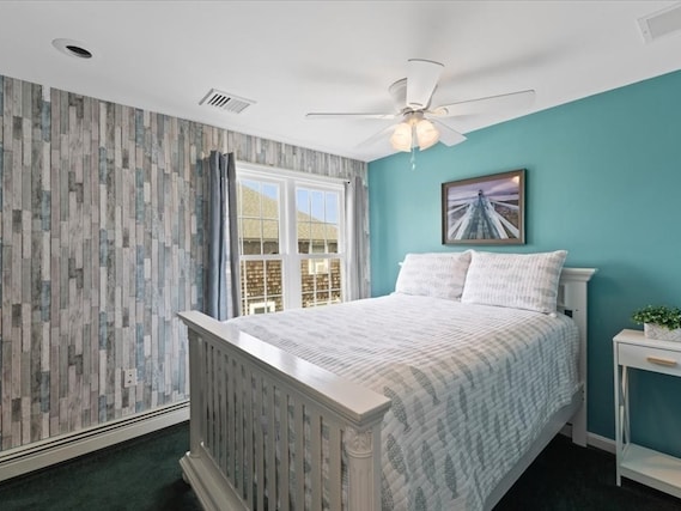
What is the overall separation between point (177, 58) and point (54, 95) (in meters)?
1.03

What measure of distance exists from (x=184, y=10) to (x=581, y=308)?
2.86 metres

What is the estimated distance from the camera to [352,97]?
94.3 inches

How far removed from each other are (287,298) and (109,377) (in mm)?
1585

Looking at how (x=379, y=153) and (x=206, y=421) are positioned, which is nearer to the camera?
(x=206, y=421)

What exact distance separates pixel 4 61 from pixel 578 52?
3222 mm

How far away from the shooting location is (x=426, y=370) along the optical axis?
125cm

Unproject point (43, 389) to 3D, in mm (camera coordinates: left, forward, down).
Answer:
(1890, 2271, 857)

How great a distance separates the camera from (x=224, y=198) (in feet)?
9.68

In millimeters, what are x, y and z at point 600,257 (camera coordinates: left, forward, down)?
(-1801, 2283, 17)

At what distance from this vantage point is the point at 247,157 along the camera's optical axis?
10.5 feet

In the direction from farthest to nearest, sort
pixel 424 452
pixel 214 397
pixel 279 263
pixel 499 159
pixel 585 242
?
pixel 279 263 > pixel 499 159 > pixel 585 242 > pixel 214 397 > pixel 424 452

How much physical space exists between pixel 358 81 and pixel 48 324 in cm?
254

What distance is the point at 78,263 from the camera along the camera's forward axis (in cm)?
241

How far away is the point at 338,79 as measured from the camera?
2163mm

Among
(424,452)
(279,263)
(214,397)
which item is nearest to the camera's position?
(424,452)

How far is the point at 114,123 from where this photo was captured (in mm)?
2546

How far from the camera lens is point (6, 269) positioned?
2.17m

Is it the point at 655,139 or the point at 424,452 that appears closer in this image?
the point at 424,452

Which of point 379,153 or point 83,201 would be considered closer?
point 83,201

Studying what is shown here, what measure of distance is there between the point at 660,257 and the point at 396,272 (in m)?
2.27

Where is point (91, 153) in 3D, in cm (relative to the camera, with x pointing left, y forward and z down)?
(173, 247, -71)

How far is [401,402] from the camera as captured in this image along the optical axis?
1.09 metres
